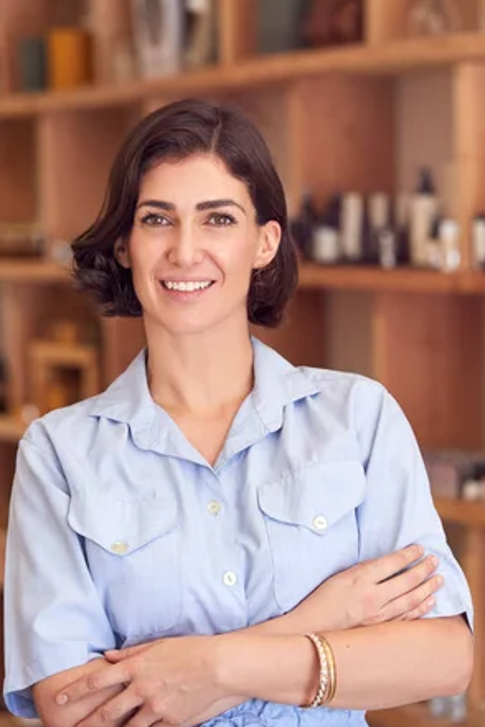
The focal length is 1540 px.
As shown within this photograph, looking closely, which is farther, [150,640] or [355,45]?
[355,45]

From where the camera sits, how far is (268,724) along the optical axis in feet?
5.92

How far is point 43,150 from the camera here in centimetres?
459

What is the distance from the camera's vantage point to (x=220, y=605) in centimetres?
179

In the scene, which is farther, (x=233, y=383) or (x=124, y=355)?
(x=124, y=355)

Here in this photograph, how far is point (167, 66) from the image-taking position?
13.3 feet

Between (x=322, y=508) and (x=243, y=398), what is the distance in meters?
0.19

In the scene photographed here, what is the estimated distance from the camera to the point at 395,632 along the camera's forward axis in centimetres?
177

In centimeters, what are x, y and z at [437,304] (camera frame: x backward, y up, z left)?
(-352, 14, -45)

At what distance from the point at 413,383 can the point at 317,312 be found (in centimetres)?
53

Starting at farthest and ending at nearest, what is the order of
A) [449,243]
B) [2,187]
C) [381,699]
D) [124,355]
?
1. [2,187]
2. [124,355]
3. [449,243]
4. [381,699]

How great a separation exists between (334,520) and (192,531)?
17 cm

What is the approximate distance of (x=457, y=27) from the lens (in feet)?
10.9

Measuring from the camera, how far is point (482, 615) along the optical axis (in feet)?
10.8

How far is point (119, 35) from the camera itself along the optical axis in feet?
14.3

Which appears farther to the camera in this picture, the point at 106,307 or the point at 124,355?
the point at 124,355

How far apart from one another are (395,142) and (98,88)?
923 millimetres

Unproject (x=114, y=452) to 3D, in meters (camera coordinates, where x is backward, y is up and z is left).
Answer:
(-1.84, -0.11, 0.15)

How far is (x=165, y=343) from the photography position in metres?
1.88

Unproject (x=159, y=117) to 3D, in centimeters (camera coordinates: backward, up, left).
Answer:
(-183, 29, 10)

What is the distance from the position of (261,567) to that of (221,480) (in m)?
0.12

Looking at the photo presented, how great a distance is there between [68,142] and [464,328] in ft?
5.22

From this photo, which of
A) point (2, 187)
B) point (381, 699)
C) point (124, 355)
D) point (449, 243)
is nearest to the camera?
point (381, 699)
